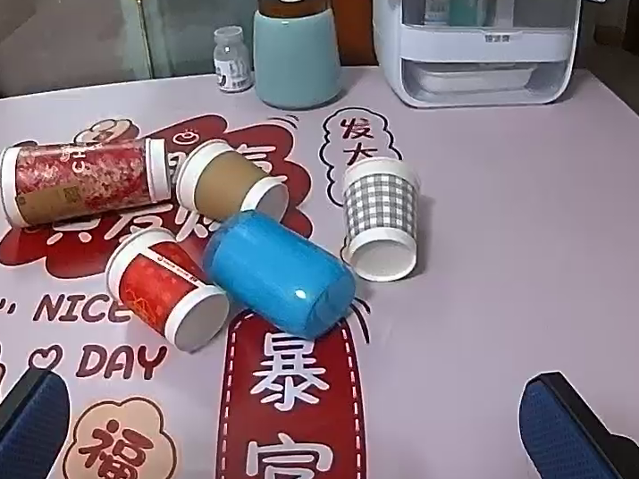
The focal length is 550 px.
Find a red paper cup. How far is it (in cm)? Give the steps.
Pixel: (152, 273)
Endpoints: (121, 244), (213, 337)
Apparent size = √((213 - 121)² + (337 - 244)²) = 131 px
Real size ≈ 9.8 cm
Distance from the camera = focal length · real size / apparent size = 550 · 9.8 / 131 = 41.1 cm
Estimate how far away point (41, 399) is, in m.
0.099
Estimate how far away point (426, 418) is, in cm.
34.5
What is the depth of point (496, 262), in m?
0.457
